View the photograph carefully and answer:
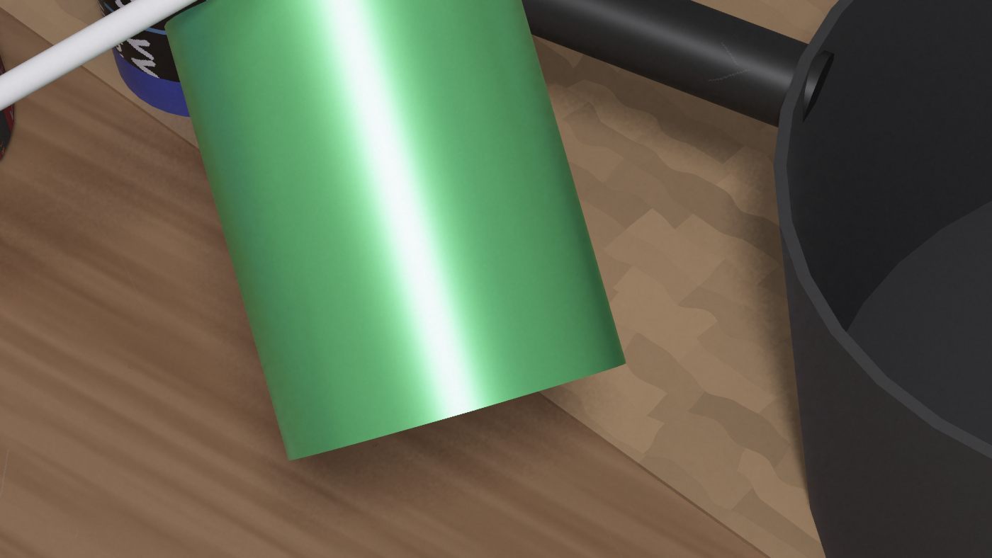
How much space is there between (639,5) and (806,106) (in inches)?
1.87

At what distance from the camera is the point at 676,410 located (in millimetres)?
905

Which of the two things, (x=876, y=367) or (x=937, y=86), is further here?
(x=937, y=86)

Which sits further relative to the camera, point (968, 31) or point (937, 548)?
point (968, 31)

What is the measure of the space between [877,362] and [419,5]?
269mm

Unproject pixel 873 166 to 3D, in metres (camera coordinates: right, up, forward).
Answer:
(0.097, 0.029, 0.883)

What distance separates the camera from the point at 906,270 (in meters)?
0.921

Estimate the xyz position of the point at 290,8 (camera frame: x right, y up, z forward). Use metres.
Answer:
(-0.040, 0.053, 0.669)

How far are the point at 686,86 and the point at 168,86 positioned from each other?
20.5 cm

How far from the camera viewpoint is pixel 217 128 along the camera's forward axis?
684mm

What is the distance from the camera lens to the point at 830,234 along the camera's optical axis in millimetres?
874

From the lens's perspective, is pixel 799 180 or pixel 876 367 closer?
pixel 876 367

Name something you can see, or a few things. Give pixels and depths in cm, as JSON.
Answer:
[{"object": "mug", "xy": [392, 208], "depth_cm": 66.7}]

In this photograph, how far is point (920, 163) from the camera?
90.2cm

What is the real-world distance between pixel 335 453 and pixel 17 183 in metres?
0.140

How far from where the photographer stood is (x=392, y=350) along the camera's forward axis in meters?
0.667

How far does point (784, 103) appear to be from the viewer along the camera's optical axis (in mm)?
815

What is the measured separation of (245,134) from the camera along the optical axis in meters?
0.677
